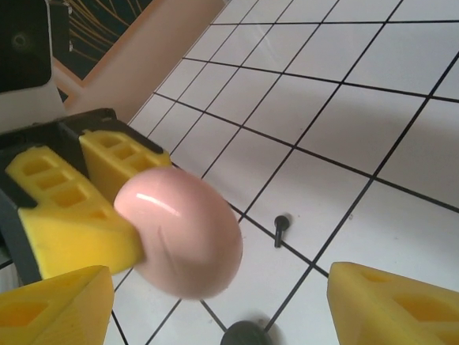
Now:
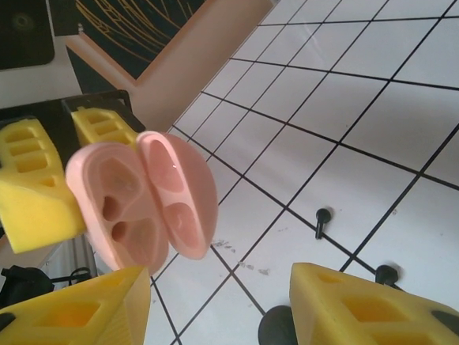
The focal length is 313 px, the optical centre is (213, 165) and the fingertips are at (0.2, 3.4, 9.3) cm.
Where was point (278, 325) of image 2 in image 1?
[239, 341]
